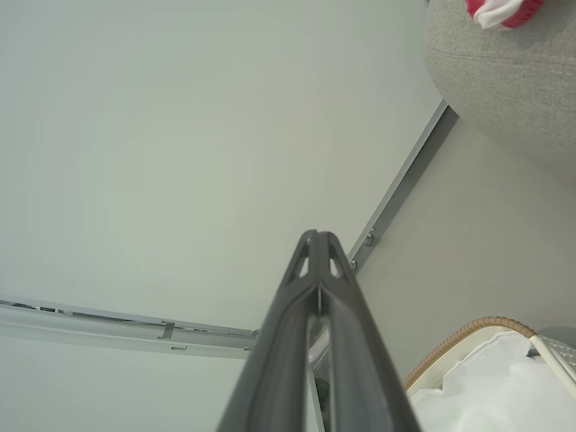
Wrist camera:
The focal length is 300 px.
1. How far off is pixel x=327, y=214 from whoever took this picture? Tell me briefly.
The estimated depth of pixel x=327, y=214 from the camera is 73 centimetres.
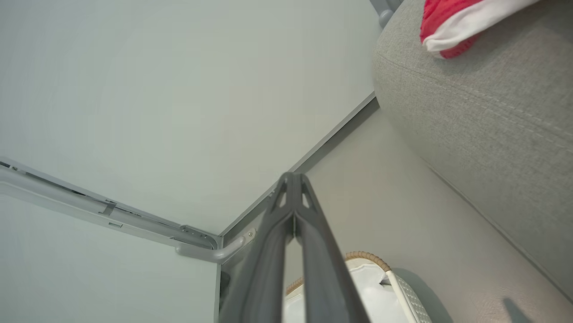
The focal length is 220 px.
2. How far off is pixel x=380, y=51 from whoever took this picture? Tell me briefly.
The estimated depth of pixel x=380, y=51 from the camera is 32 centimetres.
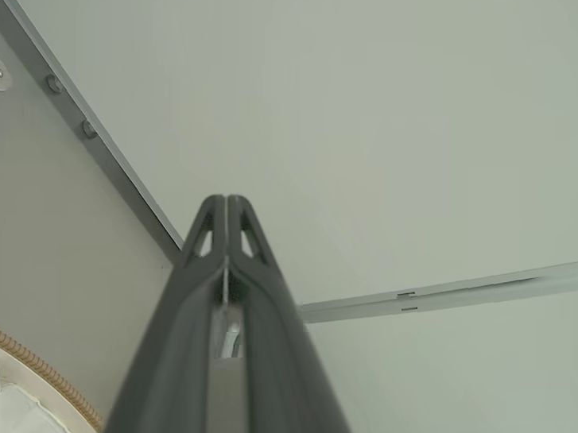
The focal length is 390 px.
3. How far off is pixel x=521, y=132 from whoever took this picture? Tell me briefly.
The estimated depth of pixel x=521, y=132 from the camera is 62 centimetres.
